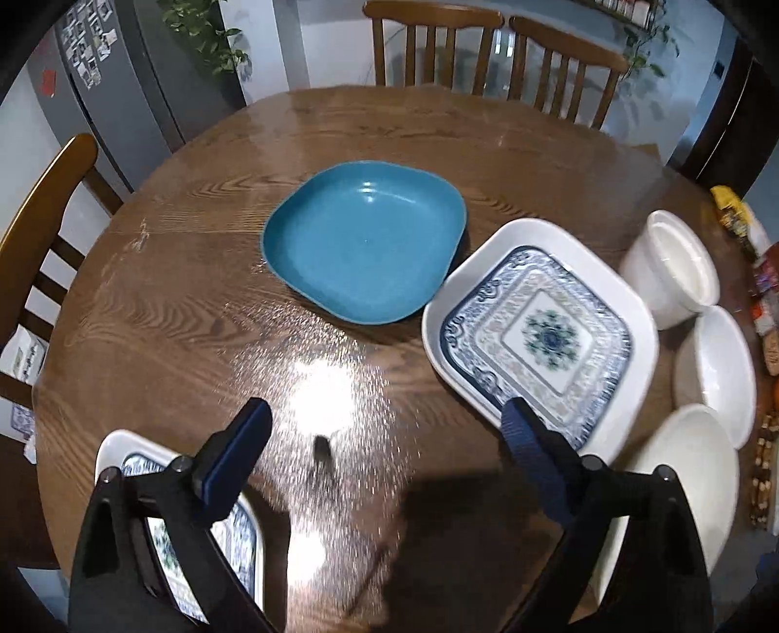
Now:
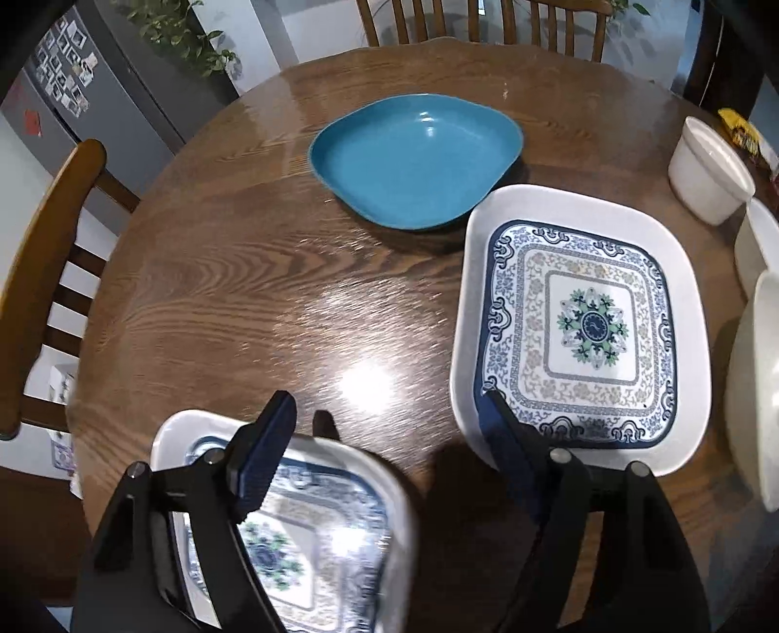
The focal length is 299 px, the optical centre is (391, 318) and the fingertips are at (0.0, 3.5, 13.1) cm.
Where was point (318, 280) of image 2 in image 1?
[232, 347]
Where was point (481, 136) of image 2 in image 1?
[435, 214]
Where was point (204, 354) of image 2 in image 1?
[143, 383]
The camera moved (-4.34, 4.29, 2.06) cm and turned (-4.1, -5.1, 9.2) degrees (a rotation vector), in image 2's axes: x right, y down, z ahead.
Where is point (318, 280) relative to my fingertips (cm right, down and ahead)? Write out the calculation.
Match in image 1: (232, 347)
Lens distortion: too large to triangulate
Depth: about 16.6 cm
Right of the camera: about -4.2 cm
Down from the camera: about -2.2 cm
Offset = (right, down, depth) - fingertips = (-4.2, -2.2, 16.6) - (0.0, 3.5, 13.1) = (-4.2, -5.7, 3.5) cm
Between the fingers? no
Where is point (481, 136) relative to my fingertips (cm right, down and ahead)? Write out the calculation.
Match in image 1: (435, 214)
Lens distortion: too large to triangulate
Depth: about 18.3 cm
Right of the camera: about 6.6 cm
Down from the camera: about -13.4 cm
Offset = (right, down, depth) - fingertips = (6.6, -13.4, 18.3) - (0.0, 3.5, 13.1) = (6.6, -16.9, 5.2) cm
Between the fingers? no
